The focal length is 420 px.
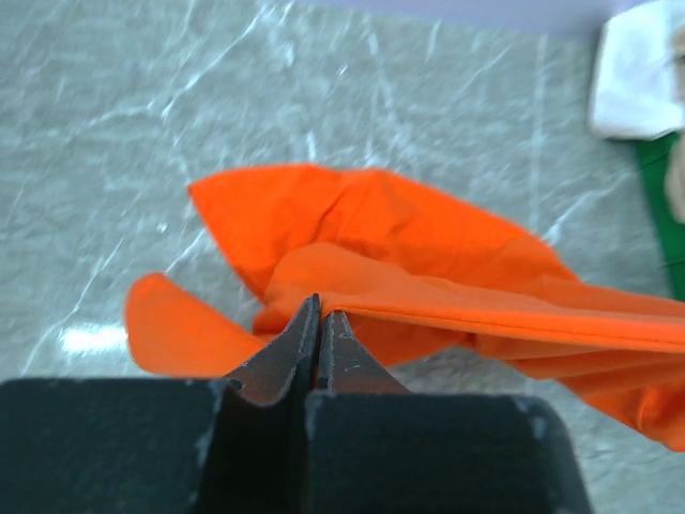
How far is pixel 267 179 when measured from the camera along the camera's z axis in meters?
0.40

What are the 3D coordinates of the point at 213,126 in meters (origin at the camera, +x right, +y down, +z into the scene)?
(-0.125, -0.130, 0.409)

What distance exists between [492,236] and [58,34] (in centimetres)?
46.5

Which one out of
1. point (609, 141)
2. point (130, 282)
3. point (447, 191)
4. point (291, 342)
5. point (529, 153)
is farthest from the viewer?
point (609, 141)

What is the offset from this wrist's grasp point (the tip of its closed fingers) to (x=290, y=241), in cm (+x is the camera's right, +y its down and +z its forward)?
(-4.0, -3.4, 23.4)

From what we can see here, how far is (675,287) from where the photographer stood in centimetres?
47.4

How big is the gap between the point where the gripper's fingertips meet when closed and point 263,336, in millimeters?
219

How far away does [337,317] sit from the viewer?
12.3 cm

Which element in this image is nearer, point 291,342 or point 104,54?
point 291,342

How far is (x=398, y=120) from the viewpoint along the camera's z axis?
0.46 m

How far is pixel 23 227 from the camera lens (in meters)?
0.35

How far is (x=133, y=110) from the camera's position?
1.298 feet

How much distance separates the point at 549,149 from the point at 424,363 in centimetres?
30.2

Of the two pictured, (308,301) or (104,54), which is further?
(104,54)

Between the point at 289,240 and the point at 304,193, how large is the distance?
4.8cm

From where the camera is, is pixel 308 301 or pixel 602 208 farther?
pixel 602 208

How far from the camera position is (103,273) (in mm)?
354

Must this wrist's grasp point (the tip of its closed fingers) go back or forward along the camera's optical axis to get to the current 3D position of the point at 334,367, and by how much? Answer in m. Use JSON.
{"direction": "back", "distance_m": 0.063}

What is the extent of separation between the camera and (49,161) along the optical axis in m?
0.37

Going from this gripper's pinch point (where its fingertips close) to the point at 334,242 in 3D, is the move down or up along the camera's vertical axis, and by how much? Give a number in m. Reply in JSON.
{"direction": "up", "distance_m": 0.033}

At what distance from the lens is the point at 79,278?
348 millimetres

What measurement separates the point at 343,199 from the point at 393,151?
0.09 metres

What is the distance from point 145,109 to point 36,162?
0.342 ft

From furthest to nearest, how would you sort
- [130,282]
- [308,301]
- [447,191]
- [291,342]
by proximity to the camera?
1. [447,191]
2. [130,282]
3. [308,301]
4. [291,342]

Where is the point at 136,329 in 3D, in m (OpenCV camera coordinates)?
(-0.165, 0.056, 0.337)

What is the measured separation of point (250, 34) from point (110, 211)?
0.24m

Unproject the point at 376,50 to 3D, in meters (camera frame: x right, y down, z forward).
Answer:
(0.040, -0.238, 0.476)
